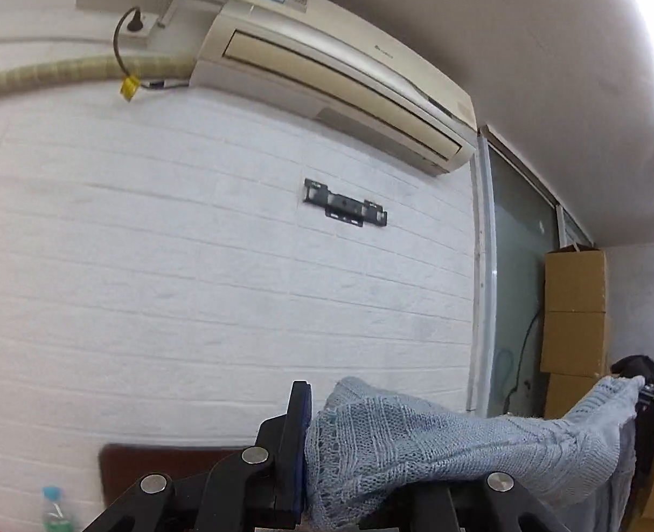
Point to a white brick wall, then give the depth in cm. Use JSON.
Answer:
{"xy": [162, 277], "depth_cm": 55.8}

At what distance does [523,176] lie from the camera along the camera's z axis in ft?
4.221

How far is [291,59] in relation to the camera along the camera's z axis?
1.994ft

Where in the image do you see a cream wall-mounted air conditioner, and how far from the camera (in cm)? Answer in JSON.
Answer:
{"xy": [336, 71], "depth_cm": 64.2}

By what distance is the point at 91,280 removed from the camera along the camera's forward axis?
0.487m

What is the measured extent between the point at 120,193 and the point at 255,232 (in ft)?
0.934

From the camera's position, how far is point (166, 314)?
555 millimetres

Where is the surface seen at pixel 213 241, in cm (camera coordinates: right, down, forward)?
(-21.8, -4.9, 61.7)

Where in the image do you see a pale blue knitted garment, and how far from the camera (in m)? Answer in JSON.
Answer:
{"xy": [432, 447], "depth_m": 0.071}

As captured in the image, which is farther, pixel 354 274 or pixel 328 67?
pixel 354 274

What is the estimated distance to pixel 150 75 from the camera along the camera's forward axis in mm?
560

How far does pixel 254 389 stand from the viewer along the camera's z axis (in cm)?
61.3

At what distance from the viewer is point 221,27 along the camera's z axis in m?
0.527

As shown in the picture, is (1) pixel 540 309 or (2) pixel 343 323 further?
(1) pixel 540 309

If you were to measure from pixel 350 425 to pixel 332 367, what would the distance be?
652mm

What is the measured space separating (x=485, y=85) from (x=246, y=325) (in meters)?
1.010

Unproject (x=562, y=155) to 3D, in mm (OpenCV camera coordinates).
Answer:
(991, -499, 1100)

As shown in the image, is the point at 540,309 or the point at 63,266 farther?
the point at 540,309

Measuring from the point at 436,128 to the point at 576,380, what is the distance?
43.85 inches

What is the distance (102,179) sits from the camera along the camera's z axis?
508 mm
